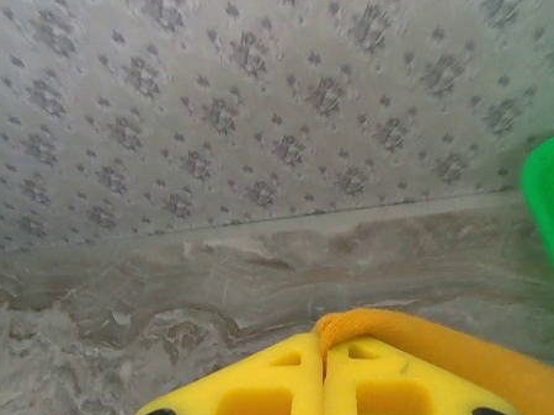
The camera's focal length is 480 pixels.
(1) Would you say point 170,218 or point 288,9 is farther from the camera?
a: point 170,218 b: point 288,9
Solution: a
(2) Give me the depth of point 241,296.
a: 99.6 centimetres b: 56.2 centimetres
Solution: b
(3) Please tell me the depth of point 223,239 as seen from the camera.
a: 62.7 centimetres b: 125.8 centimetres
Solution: a
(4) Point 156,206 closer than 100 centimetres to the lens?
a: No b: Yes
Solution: b
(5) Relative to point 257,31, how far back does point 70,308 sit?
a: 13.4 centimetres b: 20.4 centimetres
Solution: b
